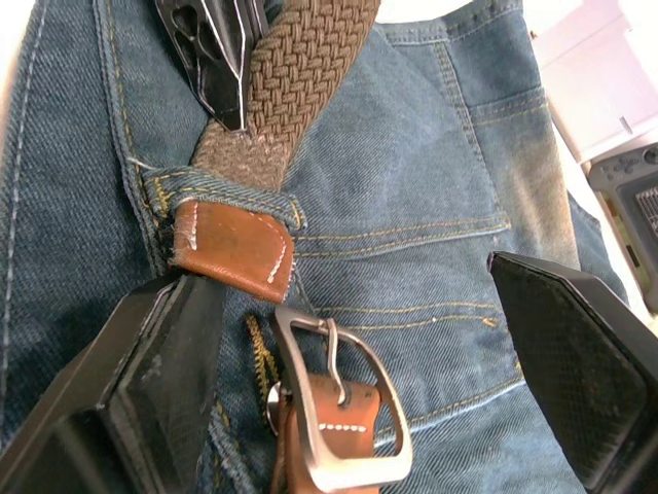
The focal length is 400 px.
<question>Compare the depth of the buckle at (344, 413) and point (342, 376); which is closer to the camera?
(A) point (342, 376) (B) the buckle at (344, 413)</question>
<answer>B</answer>
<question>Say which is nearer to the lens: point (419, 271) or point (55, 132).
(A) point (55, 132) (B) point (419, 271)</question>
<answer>A</answer>
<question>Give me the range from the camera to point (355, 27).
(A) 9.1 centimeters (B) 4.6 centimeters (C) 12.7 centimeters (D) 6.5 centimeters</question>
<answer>C</answer>
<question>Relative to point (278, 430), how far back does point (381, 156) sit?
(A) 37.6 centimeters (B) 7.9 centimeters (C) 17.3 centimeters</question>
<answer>B</answer>
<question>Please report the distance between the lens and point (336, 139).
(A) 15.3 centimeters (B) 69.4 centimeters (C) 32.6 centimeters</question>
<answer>A</answer>
